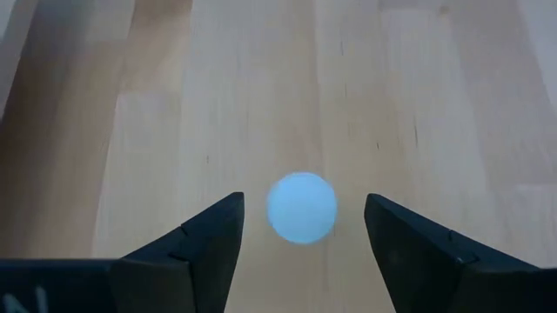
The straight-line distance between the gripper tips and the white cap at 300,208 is 0.9cm.
